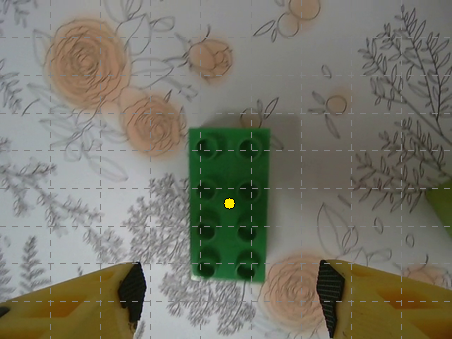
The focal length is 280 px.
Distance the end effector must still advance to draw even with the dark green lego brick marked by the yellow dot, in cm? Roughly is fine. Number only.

2

